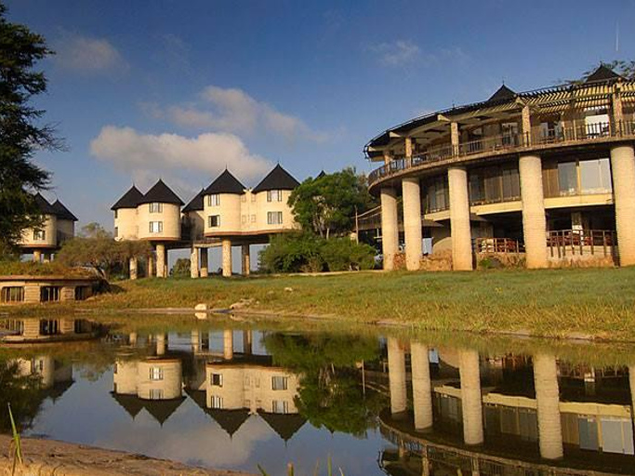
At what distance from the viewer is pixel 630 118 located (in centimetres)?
3843

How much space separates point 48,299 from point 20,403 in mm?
31711

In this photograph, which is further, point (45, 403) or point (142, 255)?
point (142, 255)

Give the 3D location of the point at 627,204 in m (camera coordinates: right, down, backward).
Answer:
(18.40, -1.96, -35.06)

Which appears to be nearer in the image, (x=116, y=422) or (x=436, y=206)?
(x=116, y=422)

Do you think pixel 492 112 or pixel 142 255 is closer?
pixel 492 112

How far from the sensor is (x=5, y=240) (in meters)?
30.7

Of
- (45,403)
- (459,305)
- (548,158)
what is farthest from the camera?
(548,158)

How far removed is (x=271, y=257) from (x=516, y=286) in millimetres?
31478

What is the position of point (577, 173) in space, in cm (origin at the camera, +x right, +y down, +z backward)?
(1699, -422, -3844)

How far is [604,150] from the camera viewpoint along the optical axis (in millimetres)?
37562

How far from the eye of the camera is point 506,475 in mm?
6019

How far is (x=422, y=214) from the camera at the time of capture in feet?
156

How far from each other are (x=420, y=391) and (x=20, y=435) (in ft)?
21.0

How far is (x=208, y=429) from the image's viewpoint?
8323 mm

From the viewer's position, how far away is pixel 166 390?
11.2m

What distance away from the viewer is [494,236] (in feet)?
146

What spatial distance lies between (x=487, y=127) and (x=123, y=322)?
96.9 ft

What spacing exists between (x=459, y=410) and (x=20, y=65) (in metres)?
27.9

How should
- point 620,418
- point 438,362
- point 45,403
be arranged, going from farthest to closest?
point 438,362, point 45,403, point 620,418

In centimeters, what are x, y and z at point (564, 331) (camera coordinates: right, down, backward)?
(700, 265, -1666)

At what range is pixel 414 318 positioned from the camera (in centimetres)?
2150

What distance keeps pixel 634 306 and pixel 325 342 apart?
8.83 m
